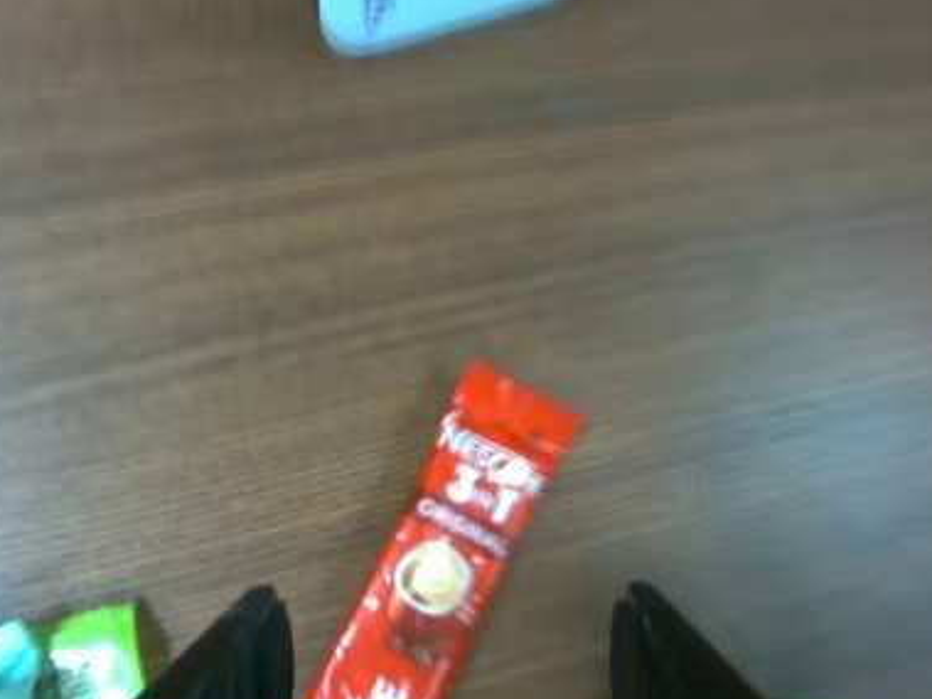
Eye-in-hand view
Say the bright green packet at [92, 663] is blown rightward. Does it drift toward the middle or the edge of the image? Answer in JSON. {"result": "the middle"}
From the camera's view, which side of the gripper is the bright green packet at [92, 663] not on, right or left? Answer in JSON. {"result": "right"}
